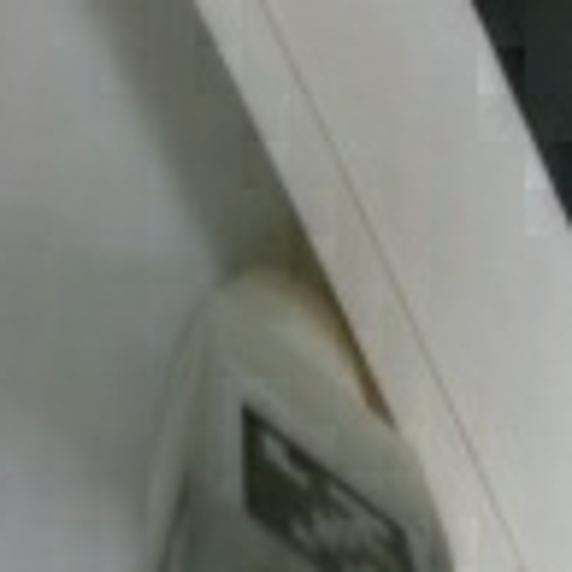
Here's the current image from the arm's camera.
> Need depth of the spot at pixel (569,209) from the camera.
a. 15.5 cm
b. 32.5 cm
a
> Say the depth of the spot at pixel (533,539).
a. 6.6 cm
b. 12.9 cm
b
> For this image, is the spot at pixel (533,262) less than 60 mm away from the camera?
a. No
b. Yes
a
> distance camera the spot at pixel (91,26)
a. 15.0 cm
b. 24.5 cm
a
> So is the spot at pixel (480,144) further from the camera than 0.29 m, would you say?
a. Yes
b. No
b
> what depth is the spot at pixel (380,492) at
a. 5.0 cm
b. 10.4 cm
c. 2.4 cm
b
